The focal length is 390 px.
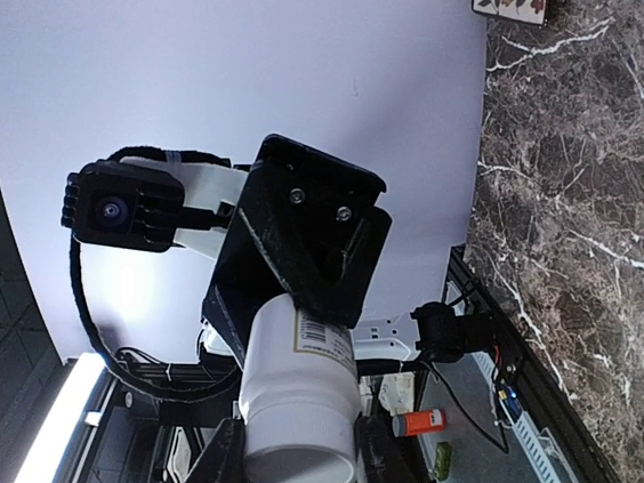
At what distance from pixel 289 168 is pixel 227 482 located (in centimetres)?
13.5

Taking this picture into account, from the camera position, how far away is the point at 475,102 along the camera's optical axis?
0.640 meters

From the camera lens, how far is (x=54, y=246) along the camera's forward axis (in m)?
0.680

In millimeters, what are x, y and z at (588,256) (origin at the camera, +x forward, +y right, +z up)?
(373, 302, -18)

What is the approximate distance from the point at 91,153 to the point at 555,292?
0.769 metres

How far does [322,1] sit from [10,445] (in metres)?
3.496

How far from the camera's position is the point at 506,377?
1.735ft

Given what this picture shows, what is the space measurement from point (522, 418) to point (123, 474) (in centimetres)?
487.1

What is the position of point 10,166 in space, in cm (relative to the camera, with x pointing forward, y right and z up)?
(59.4, -61.5, 14.9)

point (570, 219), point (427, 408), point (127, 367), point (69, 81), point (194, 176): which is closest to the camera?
point (194, 176)

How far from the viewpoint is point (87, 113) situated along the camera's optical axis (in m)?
0.578

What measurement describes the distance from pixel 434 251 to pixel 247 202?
2.191 feet

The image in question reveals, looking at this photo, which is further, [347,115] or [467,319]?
[347,115]

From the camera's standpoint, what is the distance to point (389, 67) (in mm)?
604

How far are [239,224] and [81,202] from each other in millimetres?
72

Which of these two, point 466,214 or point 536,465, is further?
point 466,214

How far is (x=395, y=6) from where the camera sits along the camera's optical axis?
1.834 ft

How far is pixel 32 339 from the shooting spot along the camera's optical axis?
2.700 m

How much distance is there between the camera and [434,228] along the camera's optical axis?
0.749m

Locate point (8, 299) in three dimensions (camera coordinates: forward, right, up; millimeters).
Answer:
(2499, -2597, -501)

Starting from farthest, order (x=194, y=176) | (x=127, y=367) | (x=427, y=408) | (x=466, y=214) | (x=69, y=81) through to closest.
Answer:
(x=427, y=408) > (x=127, y=367) > (x=466, y=214) > (x=69, y=81) > (x=194, y=176)

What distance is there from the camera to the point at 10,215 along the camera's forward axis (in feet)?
2.085

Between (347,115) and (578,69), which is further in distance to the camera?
(347,115)
